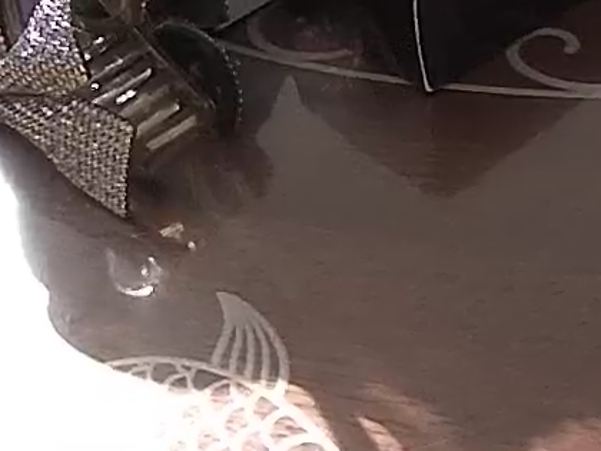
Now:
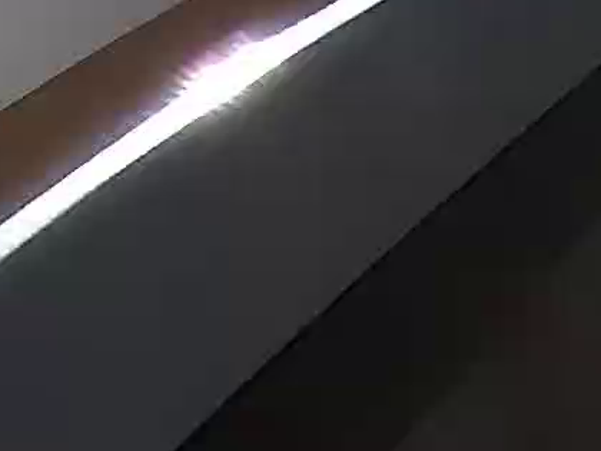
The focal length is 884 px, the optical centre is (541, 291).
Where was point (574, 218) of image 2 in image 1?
out of view
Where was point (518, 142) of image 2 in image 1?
out of view
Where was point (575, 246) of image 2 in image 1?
out of view
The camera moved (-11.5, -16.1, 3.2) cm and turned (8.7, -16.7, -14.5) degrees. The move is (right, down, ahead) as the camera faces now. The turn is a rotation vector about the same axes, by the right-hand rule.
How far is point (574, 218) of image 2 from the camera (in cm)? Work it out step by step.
In image 1: out of view, so can't triangulate
Estimated depth ≈ 35.5 cm
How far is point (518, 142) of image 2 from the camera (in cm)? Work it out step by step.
In image 1: out of view, so can't triangulate
Estimated depth ≈ 39.7 cm
